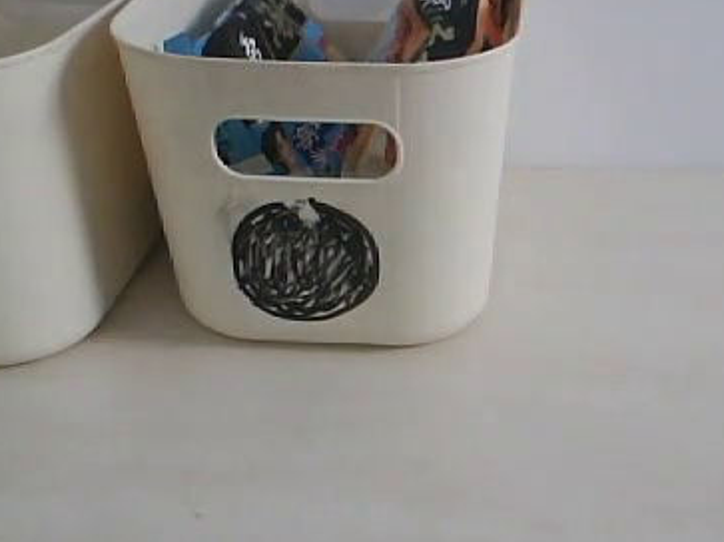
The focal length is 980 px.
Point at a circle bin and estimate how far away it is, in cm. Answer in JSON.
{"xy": [411, 228], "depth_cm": 43.6}
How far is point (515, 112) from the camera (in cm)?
64.5
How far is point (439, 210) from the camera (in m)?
0.435
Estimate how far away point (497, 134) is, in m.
0.437
